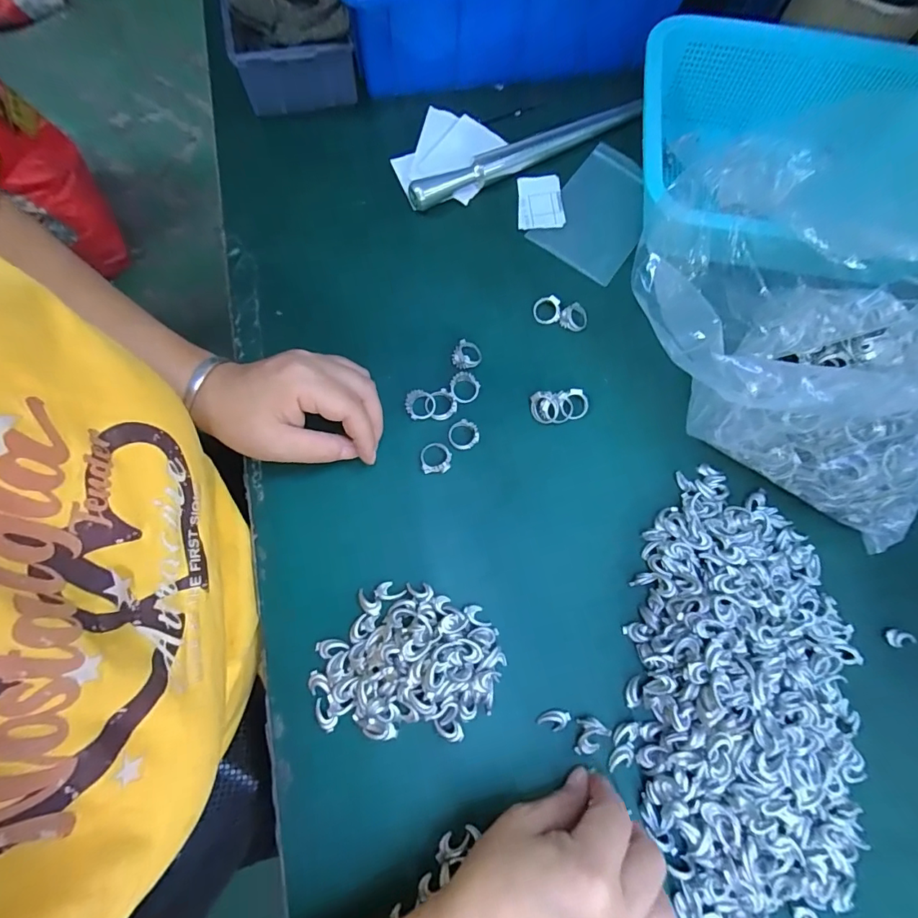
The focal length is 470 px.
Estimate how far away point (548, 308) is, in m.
0.371
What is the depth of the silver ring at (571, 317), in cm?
37.4
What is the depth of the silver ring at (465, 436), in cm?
34.5
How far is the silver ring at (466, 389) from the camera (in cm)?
35.4
